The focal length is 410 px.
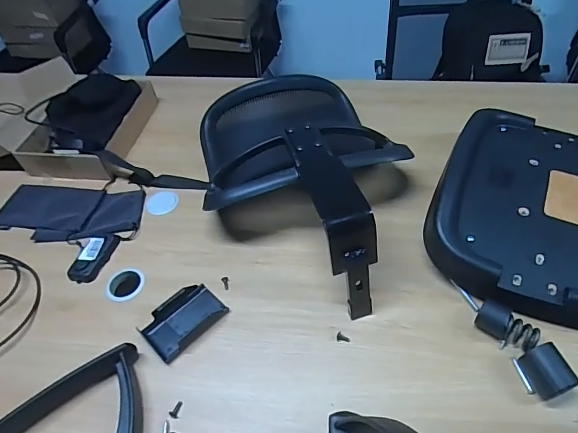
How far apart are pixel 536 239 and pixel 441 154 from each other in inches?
12.16

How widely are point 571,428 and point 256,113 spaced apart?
859mm

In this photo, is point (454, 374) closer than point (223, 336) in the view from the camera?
Yes

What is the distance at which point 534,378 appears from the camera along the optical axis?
1.883 feet

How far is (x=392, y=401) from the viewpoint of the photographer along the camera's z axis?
596 mm

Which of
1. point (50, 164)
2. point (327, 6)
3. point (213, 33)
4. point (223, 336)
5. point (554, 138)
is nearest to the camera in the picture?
point (223, 336)

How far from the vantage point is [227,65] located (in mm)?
2060

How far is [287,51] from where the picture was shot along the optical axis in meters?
2.281

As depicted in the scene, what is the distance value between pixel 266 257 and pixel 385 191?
307 millimetres

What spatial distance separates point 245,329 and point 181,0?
1687 millimetres

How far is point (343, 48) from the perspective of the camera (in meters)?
2.545

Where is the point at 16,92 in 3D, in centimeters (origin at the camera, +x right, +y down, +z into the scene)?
(-77.2, -35.2, 122.5)

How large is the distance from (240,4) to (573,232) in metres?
1.719

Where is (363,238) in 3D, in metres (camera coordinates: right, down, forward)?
(0.114, 0.033, 0.614)

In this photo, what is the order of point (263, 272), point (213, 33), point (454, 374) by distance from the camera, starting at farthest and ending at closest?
point (213, 33), point (263, 272), point (454, 374)

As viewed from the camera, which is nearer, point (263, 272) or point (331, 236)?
point (331, 236)

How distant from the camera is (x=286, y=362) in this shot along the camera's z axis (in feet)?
2.143

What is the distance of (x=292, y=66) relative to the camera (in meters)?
2.318

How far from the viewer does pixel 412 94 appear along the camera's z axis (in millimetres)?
1166

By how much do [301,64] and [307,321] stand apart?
195.1 centimetres

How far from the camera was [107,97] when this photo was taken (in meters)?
1.055

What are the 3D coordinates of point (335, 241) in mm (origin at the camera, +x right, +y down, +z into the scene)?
(71, 37, 607)
